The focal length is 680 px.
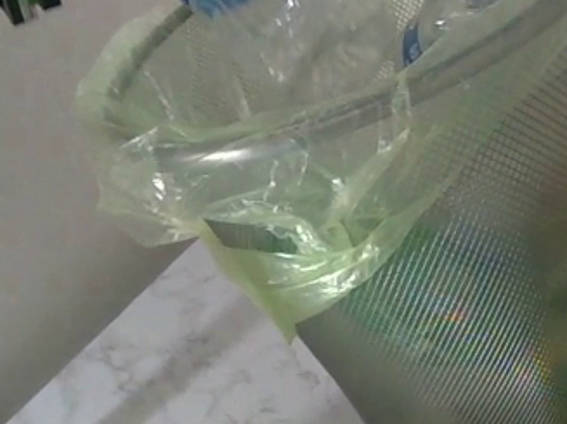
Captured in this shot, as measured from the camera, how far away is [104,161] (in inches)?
10.95

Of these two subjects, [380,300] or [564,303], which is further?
[564,303]

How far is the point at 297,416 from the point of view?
51.4cm

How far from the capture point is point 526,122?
258mm

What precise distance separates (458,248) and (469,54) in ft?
0.289

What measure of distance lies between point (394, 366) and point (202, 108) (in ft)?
0.609

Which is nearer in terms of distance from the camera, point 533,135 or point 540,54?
point 540,54

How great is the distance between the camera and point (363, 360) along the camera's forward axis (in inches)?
13.71

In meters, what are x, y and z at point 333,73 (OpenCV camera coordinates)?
(0.023, -0.061, 0.310)

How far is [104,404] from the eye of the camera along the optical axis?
2.067 feet

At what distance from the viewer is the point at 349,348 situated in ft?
1.126

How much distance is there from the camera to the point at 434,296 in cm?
29.8

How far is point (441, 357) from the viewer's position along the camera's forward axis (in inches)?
12.95

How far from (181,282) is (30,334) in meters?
0.179

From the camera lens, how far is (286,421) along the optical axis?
51.4cm

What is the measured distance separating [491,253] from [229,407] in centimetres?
33.0

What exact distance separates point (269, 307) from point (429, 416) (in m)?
0.124

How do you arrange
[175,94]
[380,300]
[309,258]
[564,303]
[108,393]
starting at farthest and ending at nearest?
[108,393] → [175,94] → [564,303] → [380,300] → [309,258]

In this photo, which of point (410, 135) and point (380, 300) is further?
point (380, 300)

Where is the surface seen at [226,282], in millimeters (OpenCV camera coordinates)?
(-57, 73, 692)

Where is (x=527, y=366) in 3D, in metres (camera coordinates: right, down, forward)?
(0.126, 0.079, 0.336)

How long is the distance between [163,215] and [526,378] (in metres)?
0.206

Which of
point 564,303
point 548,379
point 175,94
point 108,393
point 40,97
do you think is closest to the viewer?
point 564,303
